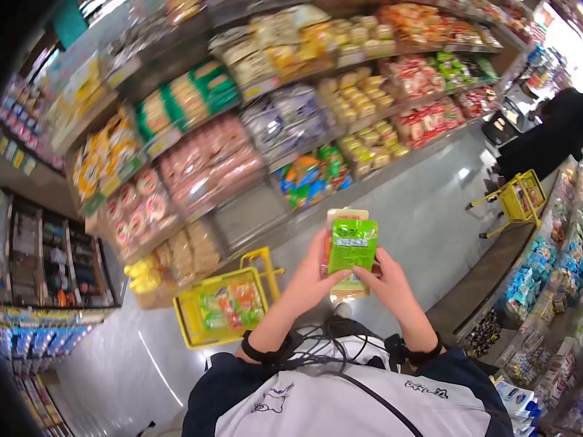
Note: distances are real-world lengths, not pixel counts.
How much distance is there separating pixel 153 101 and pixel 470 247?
2.017 meters

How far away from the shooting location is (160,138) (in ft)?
1.621

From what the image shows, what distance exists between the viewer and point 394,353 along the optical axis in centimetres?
33.7

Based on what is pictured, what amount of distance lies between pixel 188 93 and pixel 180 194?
297 millimetres

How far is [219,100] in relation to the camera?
509mm

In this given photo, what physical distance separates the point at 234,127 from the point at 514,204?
164.0cm

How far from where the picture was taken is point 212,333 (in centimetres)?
100.9

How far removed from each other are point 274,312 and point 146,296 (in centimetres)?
99.5

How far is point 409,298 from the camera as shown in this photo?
28.5 cm

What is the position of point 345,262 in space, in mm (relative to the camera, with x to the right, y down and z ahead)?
(80, 66, 325)

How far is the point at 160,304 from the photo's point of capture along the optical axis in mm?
968

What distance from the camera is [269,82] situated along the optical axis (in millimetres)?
518

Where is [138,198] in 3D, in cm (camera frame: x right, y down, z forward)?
(-51.1, -7.0, 61.5)

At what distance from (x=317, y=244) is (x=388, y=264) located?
10.9cm

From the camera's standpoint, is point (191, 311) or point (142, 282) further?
point (191, 311)

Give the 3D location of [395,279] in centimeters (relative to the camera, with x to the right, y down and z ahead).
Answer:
(15.0, 8.9, 29.4)

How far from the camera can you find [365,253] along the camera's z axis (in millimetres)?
314

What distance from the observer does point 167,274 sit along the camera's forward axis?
875mm

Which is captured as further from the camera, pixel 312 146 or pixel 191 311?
pixel 191 311

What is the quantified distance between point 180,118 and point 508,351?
4.546 feet
